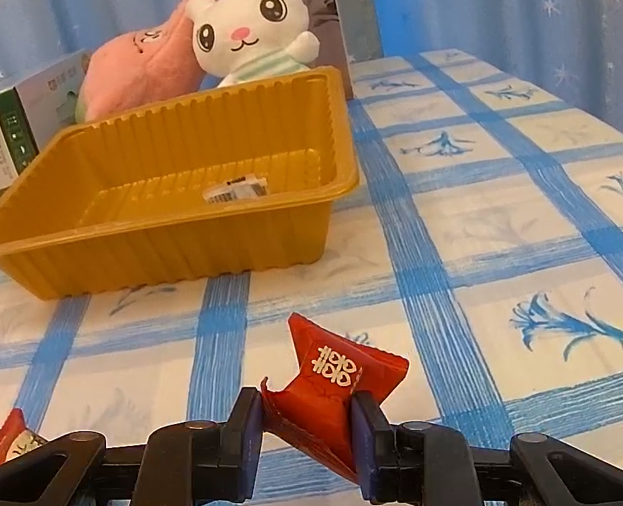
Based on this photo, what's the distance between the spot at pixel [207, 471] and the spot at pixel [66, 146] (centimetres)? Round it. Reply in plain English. Going straight from the spot at pixel [207, 471] to the spot at pixel [66, 146] covers 44cm.
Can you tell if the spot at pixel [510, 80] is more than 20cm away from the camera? yep
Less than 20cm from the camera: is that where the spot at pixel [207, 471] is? yep
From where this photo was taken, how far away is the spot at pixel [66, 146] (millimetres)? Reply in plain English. The spot at pixel [66, 146] appears at a camera distance of 453mm.
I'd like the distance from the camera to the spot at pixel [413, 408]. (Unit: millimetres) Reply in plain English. The distance from the camera to the spot at pixel [413, 408] is 222mm.
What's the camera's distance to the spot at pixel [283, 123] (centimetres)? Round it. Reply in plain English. The spot at pixel [283, 123] sits 45cm from the camera.
